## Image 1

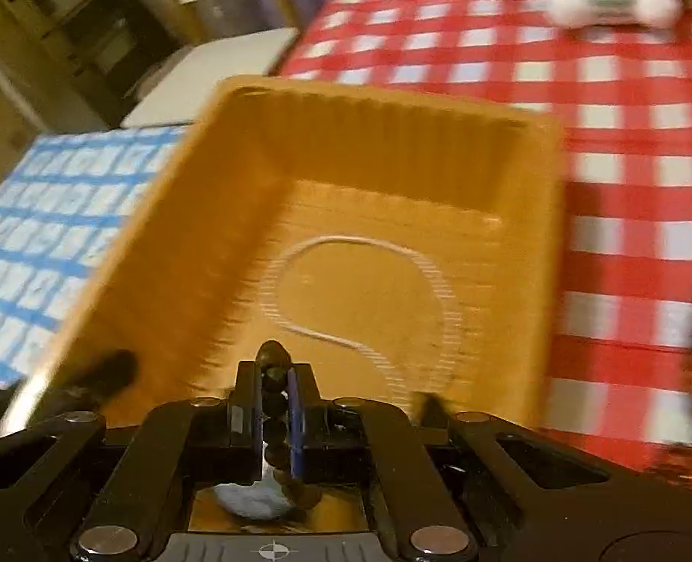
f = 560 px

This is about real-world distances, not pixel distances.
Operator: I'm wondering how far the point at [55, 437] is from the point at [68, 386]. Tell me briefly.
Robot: I'd say 7.6 in.
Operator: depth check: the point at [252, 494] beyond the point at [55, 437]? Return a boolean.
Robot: true
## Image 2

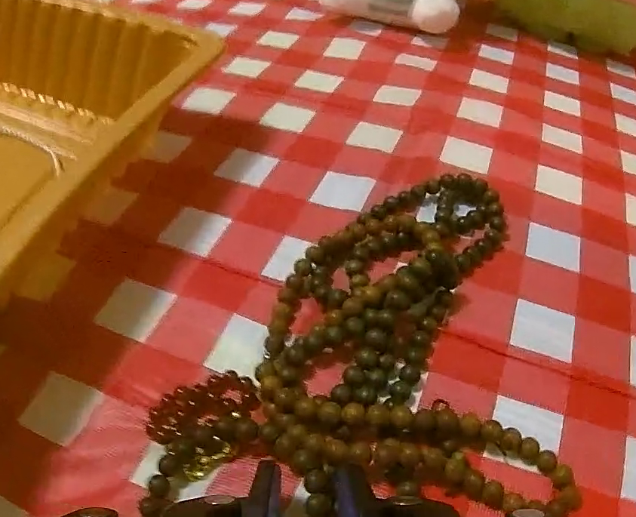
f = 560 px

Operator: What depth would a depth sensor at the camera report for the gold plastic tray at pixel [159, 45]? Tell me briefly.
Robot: I'd say 11.7 in.
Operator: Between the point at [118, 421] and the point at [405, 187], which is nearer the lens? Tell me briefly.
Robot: The point at [118, 421] is closest.
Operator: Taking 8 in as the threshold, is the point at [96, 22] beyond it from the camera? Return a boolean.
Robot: true
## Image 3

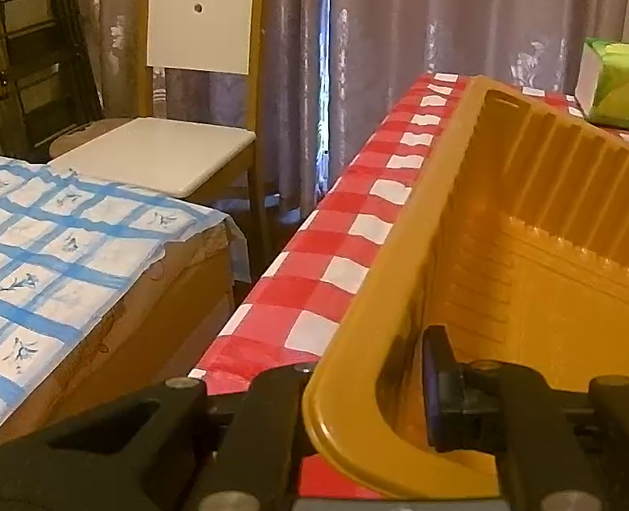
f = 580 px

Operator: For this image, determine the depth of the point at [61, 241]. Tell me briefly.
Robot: Roughly 34.8 in.
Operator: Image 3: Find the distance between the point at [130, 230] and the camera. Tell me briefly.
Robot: About 35.6 in.
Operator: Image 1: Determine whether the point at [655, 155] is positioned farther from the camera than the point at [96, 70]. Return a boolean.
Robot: false
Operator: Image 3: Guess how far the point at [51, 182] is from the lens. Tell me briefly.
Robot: Looks like 41.9 in.
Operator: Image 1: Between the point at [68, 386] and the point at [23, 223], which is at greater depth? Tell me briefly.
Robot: Probably the point at [23, 223].
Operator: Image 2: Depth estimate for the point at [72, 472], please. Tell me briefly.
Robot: Roughly 6.9 in from the viewpoint.
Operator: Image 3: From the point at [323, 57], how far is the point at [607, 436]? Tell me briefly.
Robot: Straight line: 65.5 in.
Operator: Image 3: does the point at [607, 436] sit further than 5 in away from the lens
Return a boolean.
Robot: false
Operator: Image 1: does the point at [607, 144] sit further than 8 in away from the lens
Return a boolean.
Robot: true
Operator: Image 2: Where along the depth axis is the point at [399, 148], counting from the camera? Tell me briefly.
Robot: Roughly 12.5 in.
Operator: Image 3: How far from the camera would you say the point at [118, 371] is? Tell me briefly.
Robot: Its depth is about 30.7 in.
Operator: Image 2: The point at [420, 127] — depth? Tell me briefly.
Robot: I'd estimate 13.2 in.
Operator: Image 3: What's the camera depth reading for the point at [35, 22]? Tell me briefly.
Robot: Roughly 71.0 in from the viewpoint.
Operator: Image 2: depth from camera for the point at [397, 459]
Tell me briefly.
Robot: About 6.8 in from the camera.
